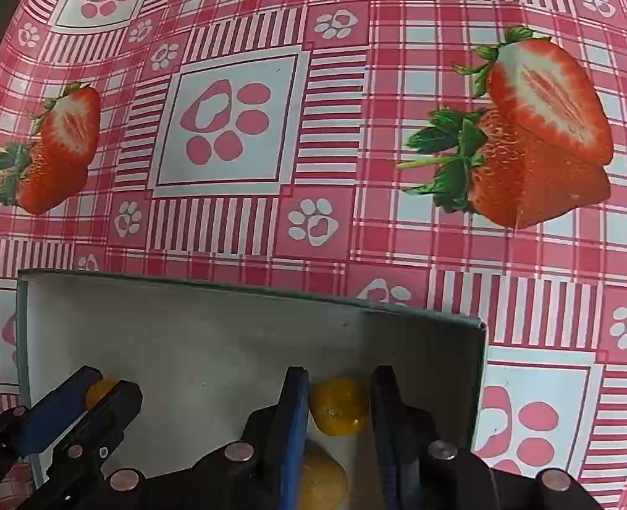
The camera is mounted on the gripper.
viewer distance to the yellow tomato at x=340, y=405: 12.3 cm
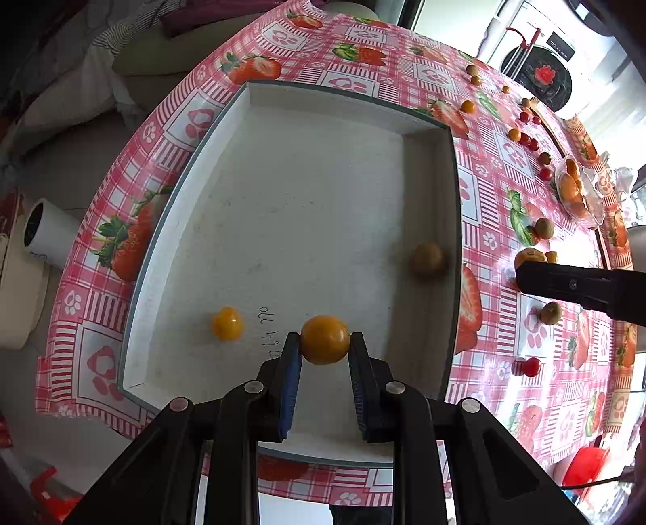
viewer distance to the brown kiwi-like fruit at x=427, y=259: 16.5 cm
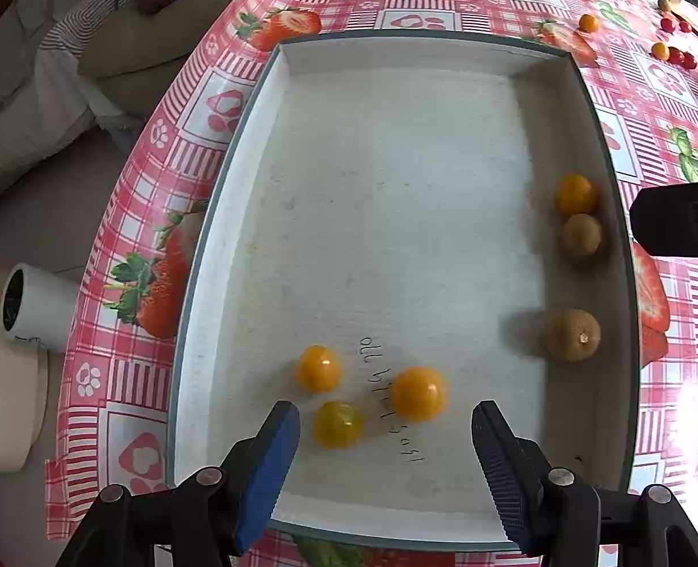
viewer distance to the white tray at x=382, y=55: 21.6 cm
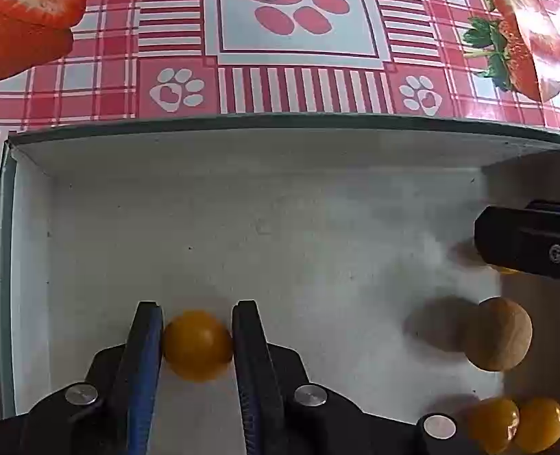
viewer distance to the shallow white box at x=262, y=229: 13.9 cm
